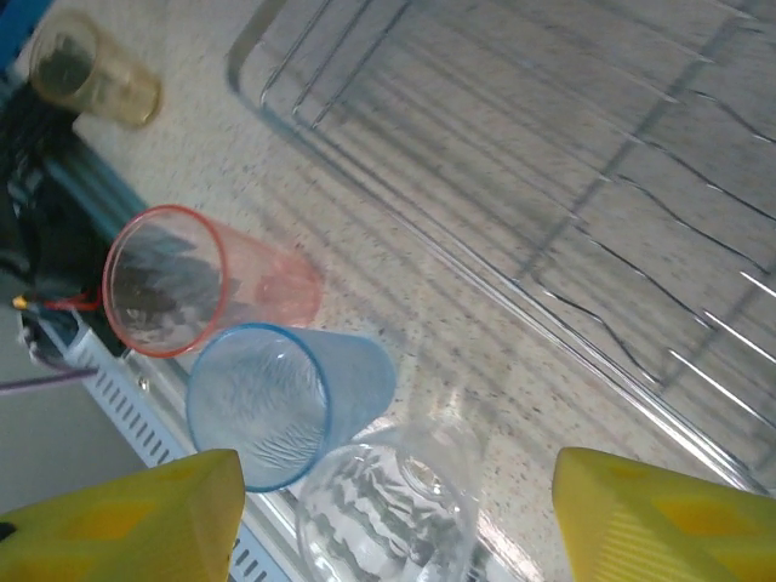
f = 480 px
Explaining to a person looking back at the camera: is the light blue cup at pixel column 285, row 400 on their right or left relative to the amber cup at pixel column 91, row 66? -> Left.
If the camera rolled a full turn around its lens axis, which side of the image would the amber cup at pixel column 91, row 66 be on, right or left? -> Left.
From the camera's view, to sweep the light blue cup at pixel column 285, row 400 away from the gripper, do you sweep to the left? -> Yes.
